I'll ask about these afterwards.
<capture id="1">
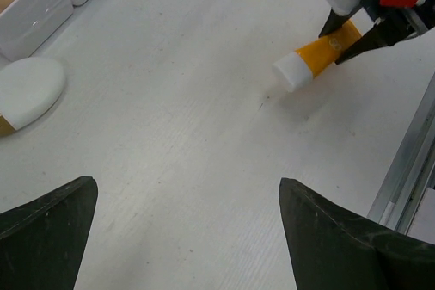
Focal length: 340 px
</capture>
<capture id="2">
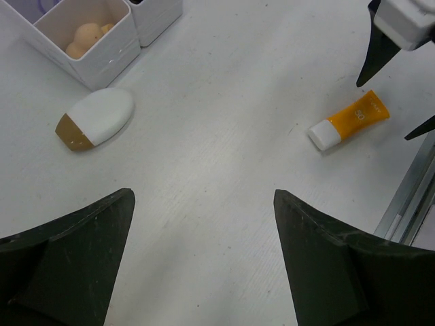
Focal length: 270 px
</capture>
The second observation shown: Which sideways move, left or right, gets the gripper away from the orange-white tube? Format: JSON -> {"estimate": "left"}
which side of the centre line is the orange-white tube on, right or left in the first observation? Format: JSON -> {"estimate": "right"}
